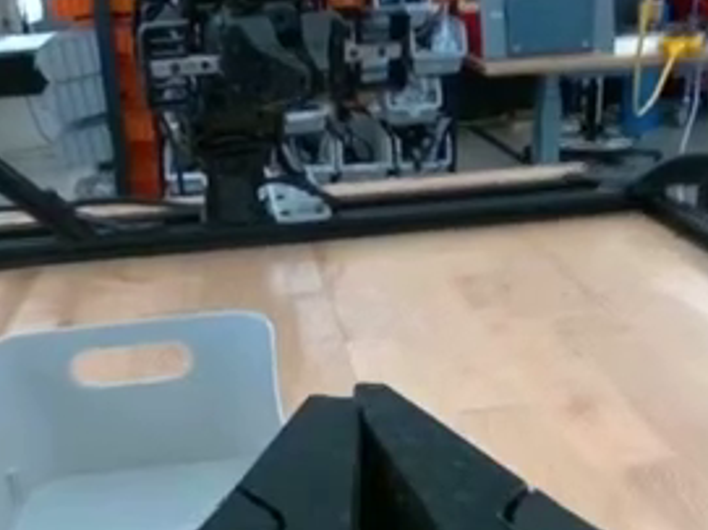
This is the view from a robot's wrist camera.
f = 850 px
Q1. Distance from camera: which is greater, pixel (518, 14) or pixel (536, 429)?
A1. pixel (518, 14)

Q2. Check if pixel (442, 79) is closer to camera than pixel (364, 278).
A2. Nope.

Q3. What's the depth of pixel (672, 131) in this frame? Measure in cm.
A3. 411

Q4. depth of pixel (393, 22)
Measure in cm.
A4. 60

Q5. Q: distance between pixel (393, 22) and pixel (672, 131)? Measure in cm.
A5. 382

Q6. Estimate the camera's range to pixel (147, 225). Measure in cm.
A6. 74

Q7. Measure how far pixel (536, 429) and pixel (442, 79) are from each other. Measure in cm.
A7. 199

